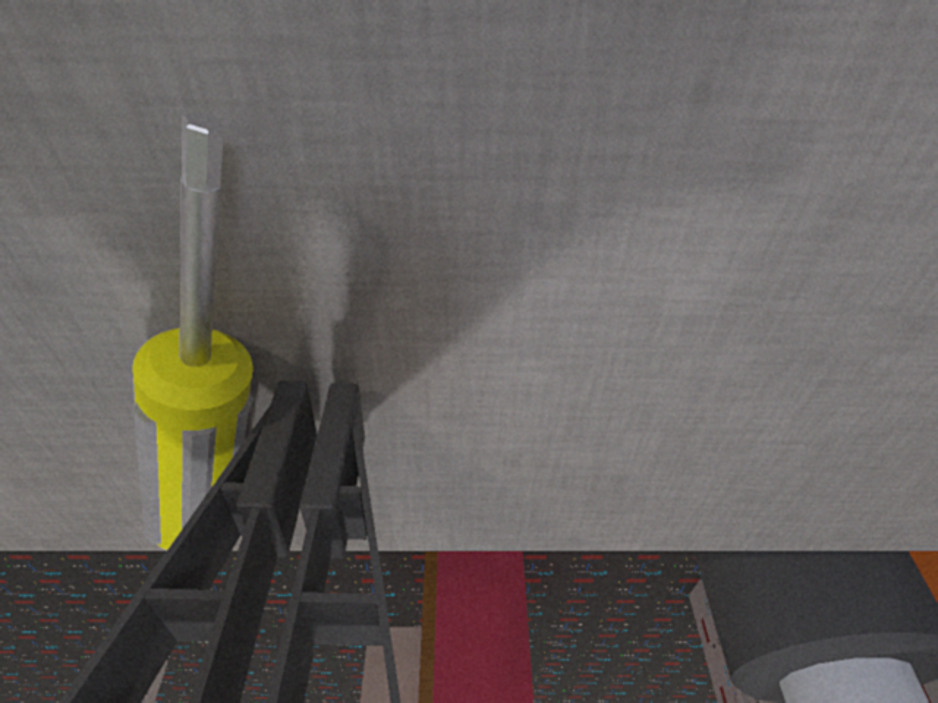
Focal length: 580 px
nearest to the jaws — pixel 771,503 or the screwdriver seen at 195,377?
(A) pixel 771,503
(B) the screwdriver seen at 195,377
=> (B)
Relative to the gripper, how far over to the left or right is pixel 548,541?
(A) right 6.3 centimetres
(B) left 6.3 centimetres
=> (A)
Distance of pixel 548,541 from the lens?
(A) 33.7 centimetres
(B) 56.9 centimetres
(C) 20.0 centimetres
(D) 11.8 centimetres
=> (C)
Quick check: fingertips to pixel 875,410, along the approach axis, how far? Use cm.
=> 0.5 centimetres
